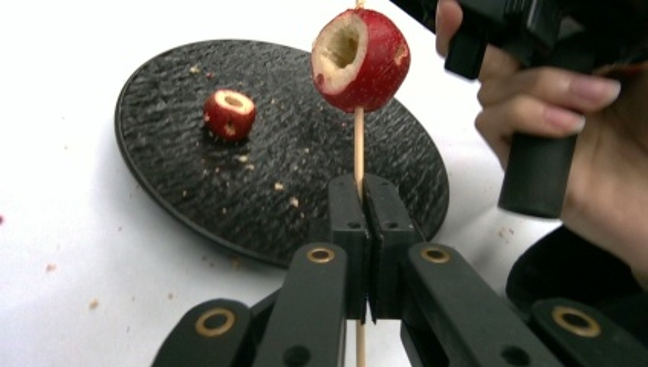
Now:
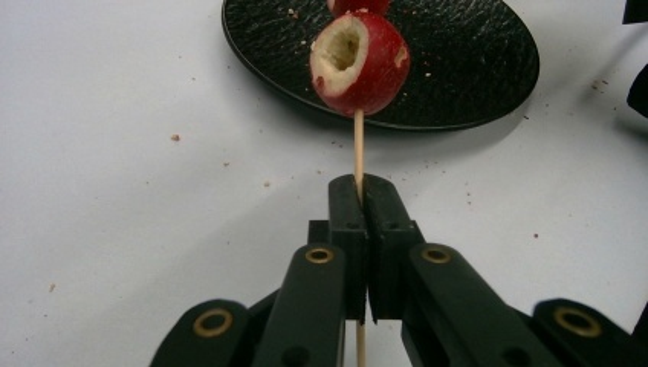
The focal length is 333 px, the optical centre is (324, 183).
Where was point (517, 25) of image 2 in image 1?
[436, 160]
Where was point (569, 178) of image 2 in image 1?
hidden
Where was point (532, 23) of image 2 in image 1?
[456, 157]
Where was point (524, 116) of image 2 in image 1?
hidden
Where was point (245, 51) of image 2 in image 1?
[130, 134]
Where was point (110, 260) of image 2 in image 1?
out of view
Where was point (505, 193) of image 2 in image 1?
[386, 353]
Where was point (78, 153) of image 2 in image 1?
out of view
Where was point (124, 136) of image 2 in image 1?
out of view
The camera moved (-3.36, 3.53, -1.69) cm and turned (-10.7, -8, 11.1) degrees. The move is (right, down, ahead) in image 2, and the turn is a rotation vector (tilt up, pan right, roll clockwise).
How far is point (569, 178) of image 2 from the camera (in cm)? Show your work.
In image 1: hidden, so can't triangulate
Depth by eye ≈ 18.6 cm
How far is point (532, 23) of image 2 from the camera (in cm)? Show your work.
In image 1: (456, 157)
Lens distortion: small
Without the rotation = (456, 157) rotated by (10.7, 8, -11.1) degrees = (505, 56)
Parallax in y = 56 - 23 = 33 px
Pixels from centre = 56 - 183 = -127 px
Depth = (focal length * move down - pixels from centre * move ahead) / parallax = (333 * 3.53 - (-127) * (-1.69)) / 33 = (1175.49 - 214.63) / 33 = 960.86 / 33 = 29.1 cm
